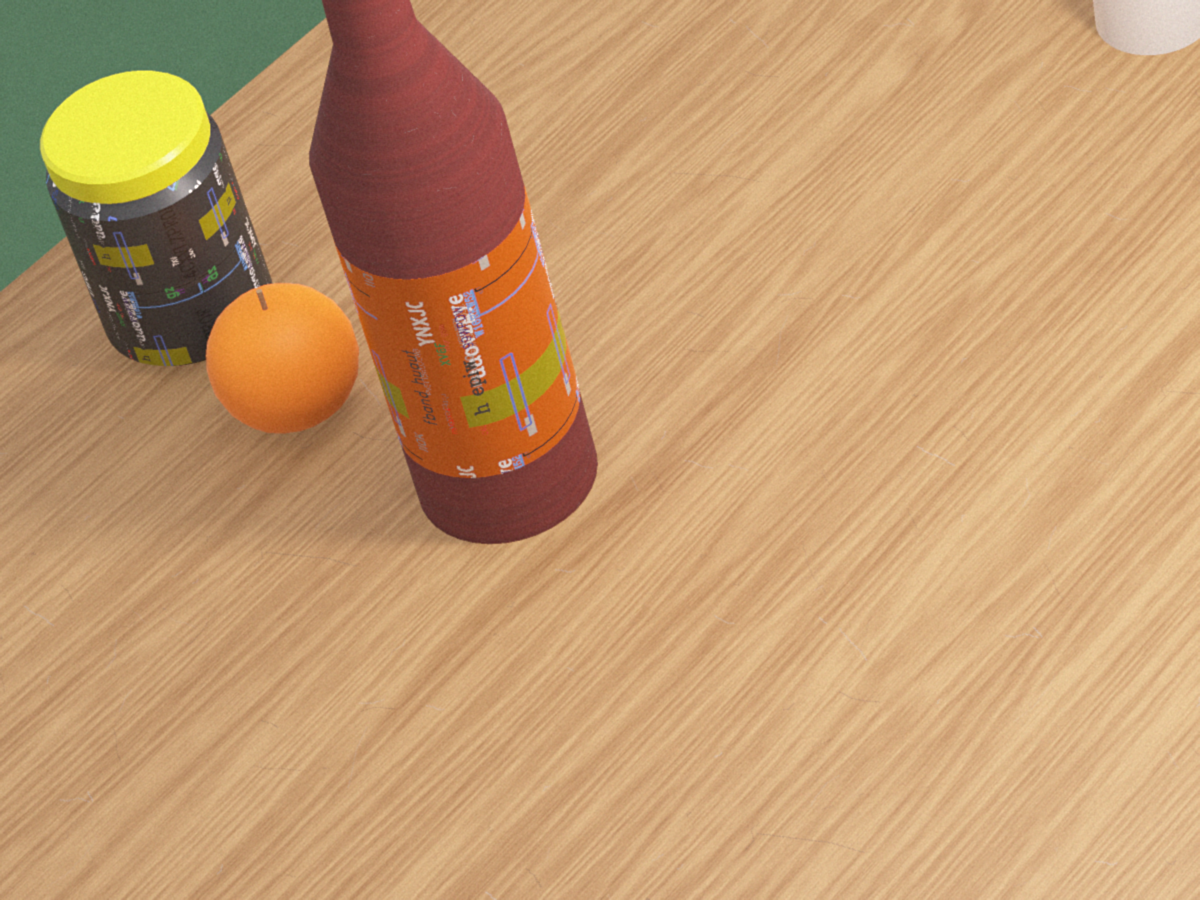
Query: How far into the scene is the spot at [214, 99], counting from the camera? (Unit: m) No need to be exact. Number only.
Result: 3.1
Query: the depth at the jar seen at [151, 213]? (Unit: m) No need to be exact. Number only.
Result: 1.4
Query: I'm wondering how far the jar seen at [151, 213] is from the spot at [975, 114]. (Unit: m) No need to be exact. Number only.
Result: 0.4
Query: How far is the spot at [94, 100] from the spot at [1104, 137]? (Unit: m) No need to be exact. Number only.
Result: 0.4
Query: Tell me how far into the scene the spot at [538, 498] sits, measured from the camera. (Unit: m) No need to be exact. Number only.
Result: 1.4
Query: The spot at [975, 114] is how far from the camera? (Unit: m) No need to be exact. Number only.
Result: 1.5
